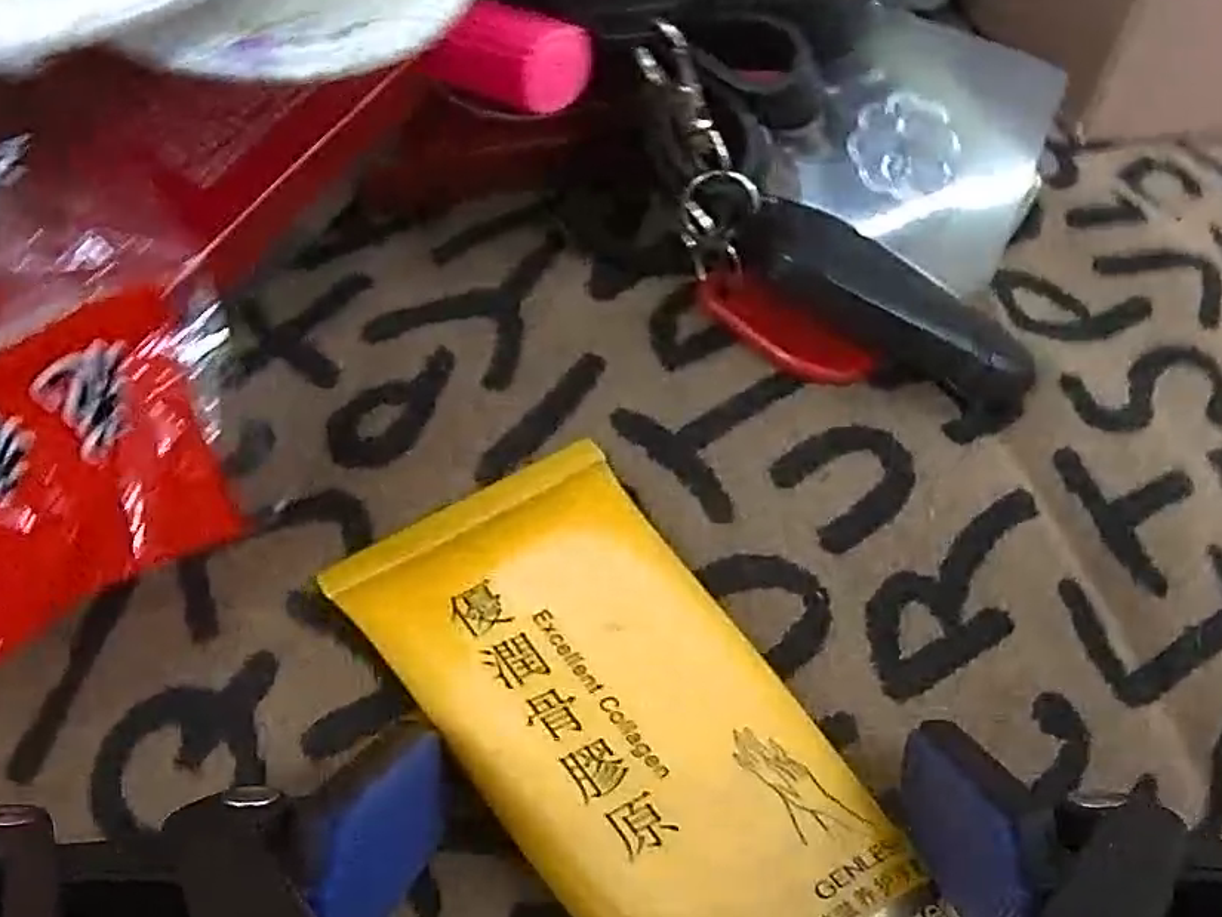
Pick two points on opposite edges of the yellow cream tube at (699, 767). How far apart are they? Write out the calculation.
Actual size ≈ 4.2 cm
Endpoints: (548, 887), (793, 693)
Apparent size = √((793 - 548)² + (887 - 693)²) = 313 px
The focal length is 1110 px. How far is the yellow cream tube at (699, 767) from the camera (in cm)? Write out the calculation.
Distance = focal length × actual size / apparent size = 1110 × 4.2 / 313 = 14.9 cm
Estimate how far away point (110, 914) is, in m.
0.083
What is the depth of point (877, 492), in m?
0.200
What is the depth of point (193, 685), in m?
0.163
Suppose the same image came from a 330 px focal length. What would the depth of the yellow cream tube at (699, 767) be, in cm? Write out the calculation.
Distance = focal length × actual size / apparent size = 330 × 4.2 / 313 = 4.4 cm
